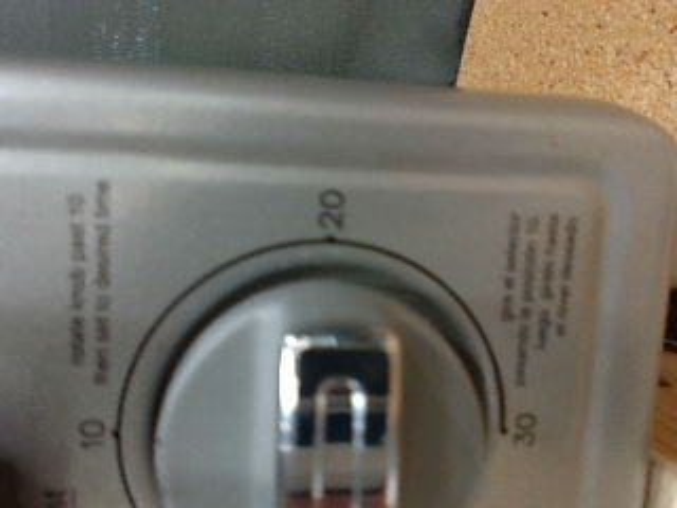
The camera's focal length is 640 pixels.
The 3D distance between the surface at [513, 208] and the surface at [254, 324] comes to 3 centimetres.
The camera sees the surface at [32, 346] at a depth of 7 centimetres.
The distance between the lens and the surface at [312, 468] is 7 centimetres.
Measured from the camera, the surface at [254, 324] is 7 centimetres away.
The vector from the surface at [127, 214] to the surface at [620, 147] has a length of 5 centimetres.
